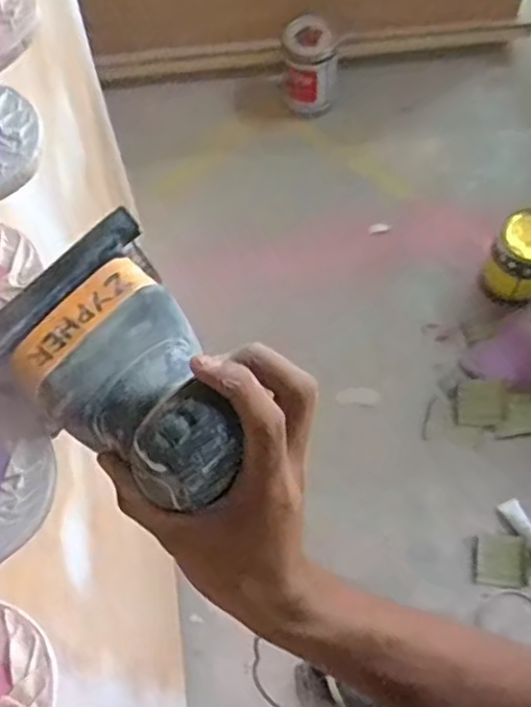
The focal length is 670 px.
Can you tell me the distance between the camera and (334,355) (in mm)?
2002

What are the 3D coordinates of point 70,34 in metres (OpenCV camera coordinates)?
(-0.351, -0.567, 1.287)

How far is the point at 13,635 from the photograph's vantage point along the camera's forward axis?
0.276m

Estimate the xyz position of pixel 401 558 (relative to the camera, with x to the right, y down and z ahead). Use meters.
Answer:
(0.315, 0.477, 1.505)

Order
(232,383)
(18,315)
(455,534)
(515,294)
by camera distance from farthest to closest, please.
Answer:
(515,294), (455,534), (18,315), (232,383)

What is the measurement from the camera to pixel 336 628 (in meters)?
0.366

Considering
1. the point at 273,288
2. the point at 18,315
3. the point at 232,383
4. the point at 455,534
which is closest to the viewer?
the point at 232,383

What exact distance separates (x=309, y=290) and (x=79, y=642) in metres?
1.443

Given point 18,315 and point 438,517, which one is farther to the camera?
point 438,517

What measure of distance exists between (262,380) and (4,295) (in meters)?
0.147

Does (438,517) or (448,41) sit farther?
(448,41)

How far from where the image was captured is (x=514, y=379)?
5.492 ft

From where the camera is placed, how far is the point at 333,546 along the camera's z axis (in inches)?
59.72

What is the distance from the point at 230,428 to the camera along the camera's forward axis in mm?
307

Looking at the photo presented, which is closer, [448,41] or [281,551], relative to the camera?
[281,551]

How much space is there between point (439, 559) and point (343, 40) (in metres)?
1.641

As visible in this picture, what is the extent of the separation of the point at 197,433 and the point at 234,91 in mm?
2129

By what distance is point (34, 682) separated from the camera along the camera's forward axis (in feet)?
0.872

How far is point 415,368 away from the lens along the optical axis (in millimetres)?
1858

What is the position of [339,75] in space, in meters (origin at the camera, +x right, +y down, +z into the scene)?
(0.239, -0.882, 2.275)

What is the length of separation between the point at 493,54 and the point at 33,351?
2.275m

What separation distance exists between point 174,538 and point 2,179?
23.4cm

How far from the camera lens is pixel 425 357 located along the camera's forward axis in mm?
1829
